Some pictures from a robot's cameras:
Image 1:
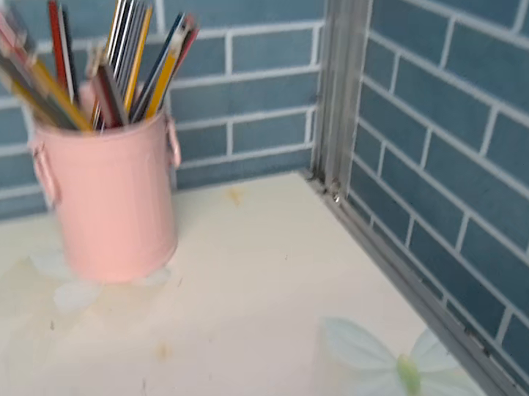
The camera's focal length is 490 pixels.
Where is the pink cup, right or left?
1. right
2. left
2
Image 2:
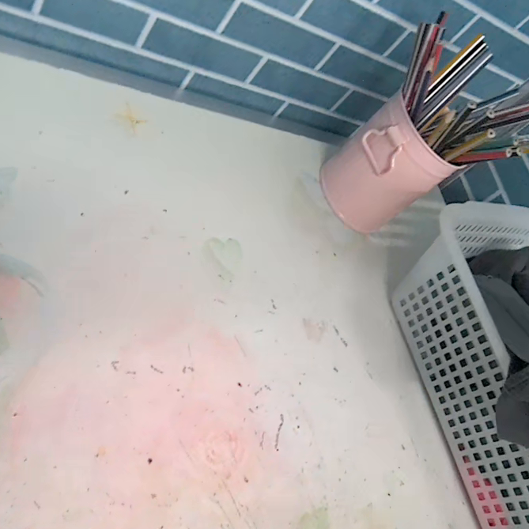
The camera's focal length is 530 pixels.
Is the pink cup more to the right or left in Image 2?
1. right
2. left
1
